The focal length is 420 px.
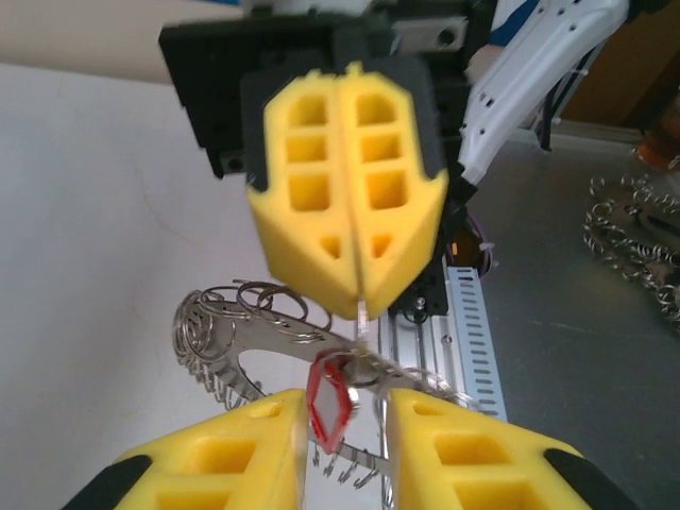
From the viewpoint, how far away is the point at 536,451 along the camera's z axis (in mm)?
64

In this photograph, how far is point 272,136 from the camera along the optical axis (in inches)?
4.23

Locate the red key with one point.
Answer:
(329, 404)

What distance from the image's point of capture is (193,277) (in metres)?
0.473

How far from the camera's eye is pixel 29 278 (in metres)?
0.446

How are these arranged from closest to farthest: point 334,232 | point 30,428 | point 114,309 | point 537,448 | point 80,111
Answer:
point 537,448
point 334,232
point 30,428
point 114,309
point 80,111

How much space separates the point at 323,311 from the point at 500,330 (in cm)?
20.9

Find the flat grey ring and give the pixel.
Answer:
(225, 370)

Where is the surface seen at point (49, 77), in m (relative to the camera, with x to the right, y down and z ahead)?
(-0.462, -0.281, 0.656)

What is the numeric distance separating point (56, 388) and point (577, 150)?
32.01 inches

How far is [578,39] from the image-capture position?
354 millimetres

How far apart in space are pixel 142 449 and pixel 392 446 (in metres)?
0.049

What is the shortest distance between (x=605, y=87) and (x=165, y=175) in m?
0.894

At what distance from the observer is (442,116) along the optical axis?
0.507 feet

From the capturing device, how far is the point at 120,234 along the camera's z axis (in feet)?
1.628

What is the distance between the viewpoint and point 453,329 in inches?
18.75

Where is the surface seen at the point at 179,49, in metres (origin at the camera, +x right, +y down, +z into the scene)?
(-0.048, -0.061, 0.123)

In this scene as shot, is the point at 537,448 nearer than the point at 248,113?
Yes

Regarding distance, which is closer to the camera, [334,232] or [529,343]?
[334,232]
